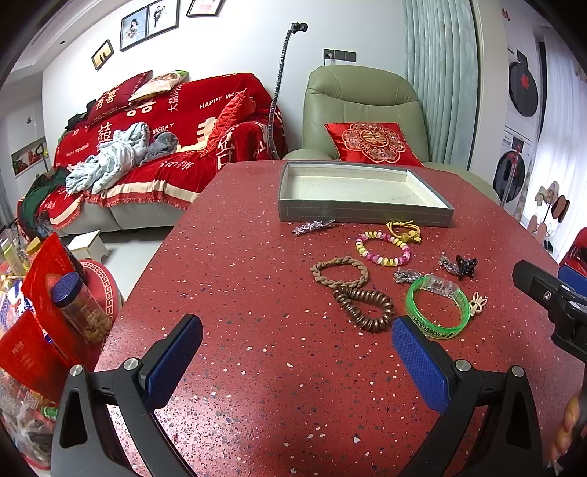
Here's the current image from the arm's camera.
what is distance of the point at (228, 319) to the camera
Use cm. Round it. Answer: Around 20 cm.
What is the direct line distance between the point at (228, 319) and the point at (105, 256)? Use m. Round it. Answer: Around 1.55 m.
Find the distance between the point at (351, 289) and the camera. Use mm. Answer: Around 214 mm.
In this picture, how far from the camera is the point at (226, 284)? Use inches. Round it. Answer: Around 9 in.
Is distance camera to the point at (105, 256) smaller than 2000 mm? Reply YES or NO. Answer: YES.
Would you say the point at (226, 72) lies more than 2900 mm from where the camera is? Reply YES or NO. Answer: NO.
